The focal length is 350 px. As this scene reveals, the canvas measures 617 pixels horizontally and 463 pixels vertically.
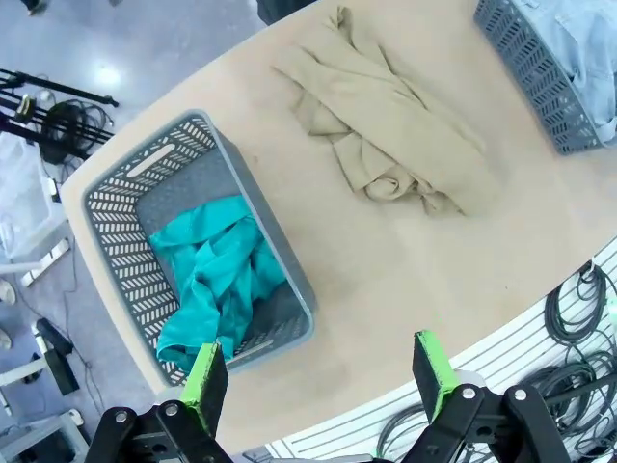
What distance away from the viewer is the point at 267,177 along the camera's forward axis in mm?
504

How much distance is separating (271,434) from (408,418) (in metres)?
0.29

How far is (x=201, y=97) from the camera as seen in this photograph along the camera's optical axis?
1.690 ft

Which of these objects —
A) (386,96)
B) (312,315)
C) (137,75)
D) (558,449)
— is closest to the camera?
(558,449)

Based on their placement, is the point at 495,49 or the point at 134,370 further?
the point at 134,370

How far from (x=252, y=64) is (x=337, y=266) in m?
0.34

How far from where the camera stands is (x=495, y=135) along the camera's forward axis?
1.503 ft

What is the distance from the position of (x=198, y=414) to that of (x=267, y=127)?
46.1 cm

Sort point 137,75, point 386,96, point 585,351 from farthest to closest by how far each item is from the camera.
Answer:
point 137,75 > point 585,351 > point 386,96

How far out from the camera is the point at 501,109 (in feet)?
1.49

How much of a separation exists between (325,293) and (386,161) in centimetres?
20.4

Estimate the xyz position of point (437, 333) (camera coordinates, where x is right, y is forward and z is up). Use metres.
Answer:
(0.192, 0.478, -0.148)

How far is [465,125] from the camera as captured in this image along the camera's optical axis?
0.42 metres

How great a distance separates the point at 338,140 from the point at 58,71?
6.738 feet

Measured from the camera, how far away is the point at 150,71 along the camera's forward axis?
1.46 meters

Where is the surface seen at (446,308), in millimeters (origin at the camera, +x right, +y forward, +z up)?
(204, 475, -110)

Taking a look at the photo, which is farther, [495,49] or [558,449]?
[495,49]

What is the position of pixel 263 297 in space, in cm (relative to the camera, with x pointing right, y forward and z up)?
(-6.1, 47.4, -8.9)

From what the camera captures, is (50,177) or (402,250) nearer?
(402,250)

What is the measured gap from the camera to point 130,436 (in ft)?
0.26

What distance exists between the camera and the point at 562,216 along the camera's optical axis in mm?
446

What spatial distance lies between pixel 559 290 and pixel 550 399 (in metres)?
0.23

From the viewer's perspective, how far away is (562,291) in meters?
0.57
